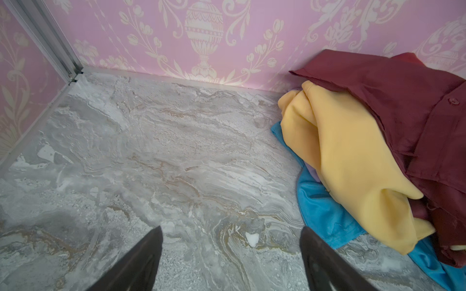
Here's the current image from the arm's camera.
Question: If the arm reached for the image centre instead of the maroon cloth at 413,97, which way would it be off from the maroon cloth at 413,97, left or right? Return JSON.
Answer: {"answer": "left"}

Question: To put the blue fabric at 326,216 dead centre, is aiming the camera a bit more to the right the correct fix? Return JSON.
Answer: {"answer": "yes"}

